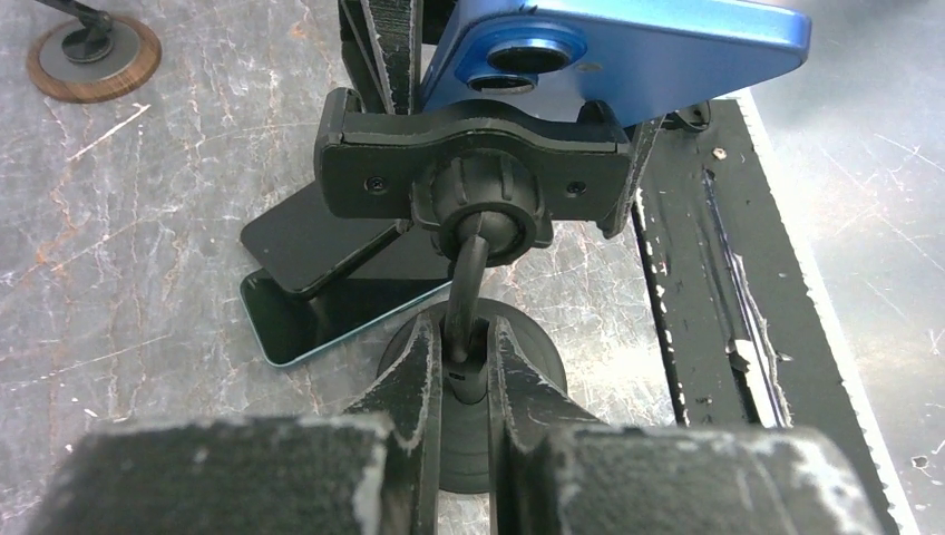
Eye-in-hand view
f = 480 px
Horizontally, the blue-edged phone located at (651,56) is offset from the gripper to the right.
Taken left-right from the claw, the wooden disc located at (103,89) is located twenty-eight centimetres to the left.
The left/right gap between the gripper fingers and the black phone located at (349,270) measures eight centimetres to the left.
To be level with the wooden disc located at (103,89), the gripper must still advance twenty-six centimetres.
